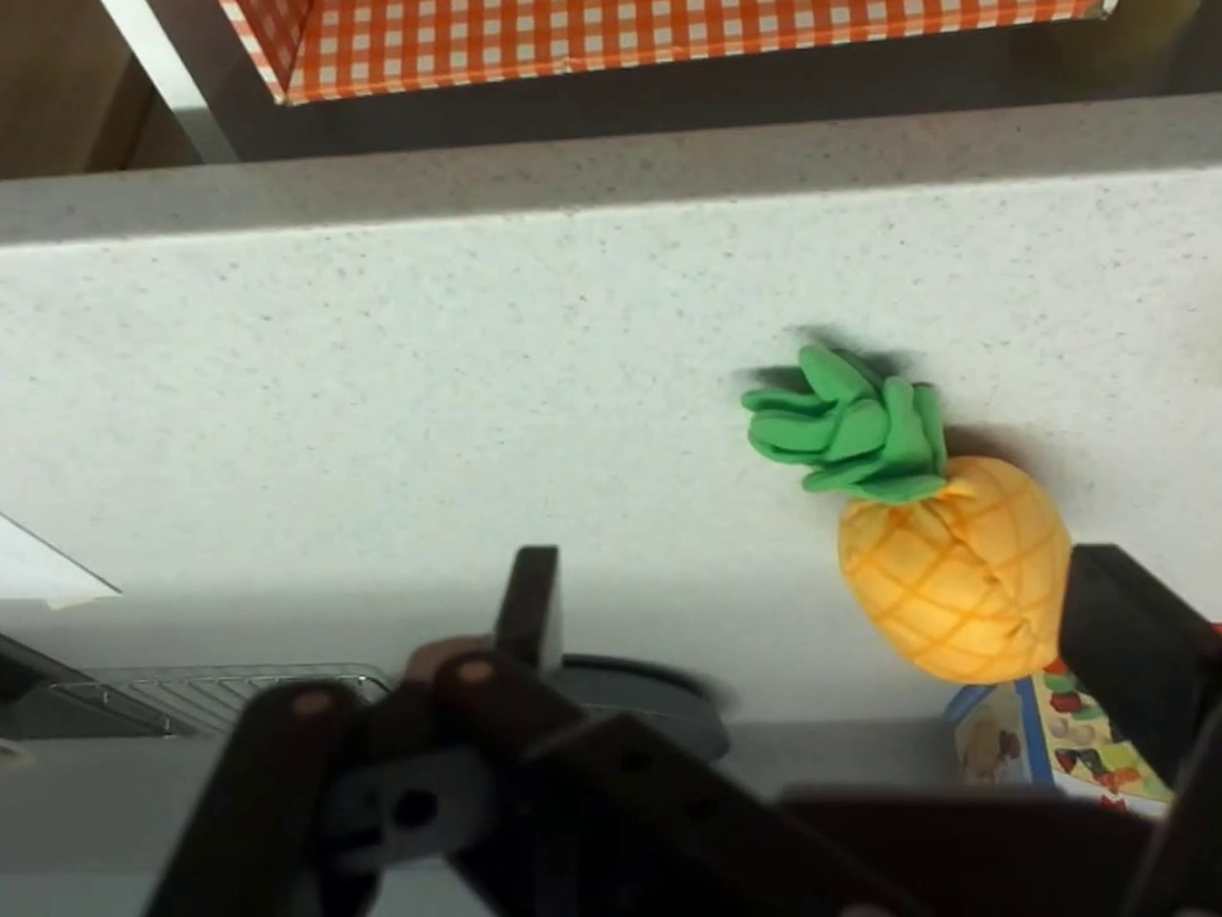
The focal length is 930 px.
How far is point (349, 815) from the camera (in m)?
0.104
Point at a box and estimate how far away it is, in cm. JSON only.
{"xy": [1035, 734], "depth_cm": 53.3}
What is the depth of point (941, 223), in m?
0.256
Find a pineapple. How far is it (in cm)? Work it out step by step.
Pixel: (956, 545)
Edge pixels: (843, 572), (986, 457)
Span in the image = sqrt((986 - 843)**2 + (572 - 457)**2) = 184 px
Real span ~ 6.7 cm
Depth = focal length * real span / span in the image = 930 * 6.7 / 184 = 33.9 cm
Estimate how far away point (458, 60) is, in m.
0.270
